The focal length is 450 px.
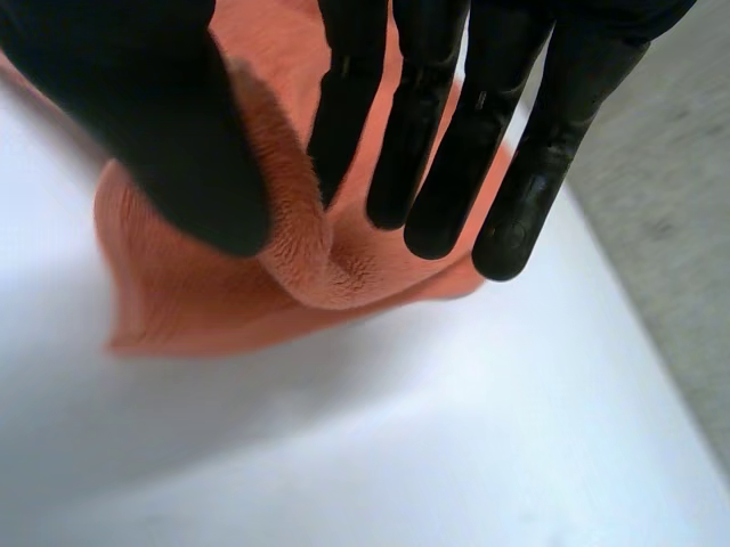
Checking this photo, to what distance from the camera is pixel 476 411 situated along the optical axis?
0.260 meters

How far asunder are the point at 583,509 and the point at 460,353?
13.0cm

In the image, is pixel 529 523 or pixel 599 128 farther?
pixel 599 128

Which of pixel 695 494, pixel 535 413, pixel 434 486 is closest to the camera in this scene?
pixel 434 486

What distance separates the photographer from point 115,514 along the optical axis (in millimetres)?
140

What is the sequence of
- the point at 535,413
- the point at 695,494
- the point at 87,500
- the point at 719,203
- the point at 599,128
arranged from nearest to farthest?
1. the point at 87,500
2. the point at 535,413
3. the point at 695,494
4. the point at 719,203
5. the point at 599,128

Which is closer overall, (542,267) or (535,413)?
(535,413)

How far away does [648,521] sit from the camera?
33.3 centimetres

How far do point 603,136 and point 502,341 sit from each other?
0.423 metres

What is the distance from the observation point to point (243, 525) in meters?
0.154

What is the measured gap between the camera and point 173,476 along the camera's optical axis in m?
0.153

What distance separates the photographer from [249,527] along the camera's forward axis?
6.09 inches

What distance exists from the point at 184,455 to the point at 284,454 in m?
0.038

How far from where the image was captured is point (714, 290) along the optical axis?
0.511m

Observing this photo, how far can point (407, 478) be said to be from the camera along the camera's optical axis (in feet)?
0.680

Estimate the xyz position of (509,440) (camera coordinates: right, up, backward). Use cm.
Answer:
(8.8, -10.2, -26.7)

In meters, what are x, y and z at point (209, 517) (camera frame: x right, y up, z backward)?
(-0.052, -0.085, -0.152)

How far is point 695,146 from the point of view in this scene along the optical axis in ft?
1.714

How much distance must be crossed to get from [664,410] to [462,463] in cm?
36.1

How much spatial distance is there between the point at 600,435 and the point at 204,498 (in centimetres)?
31.0

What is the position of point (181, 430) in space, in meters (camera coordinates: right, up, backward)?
(-0.064, -0.058, -0.160)

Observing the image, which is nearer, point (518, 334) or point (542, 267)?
point (518, 334)

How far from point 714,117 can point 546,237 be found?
0.254 m
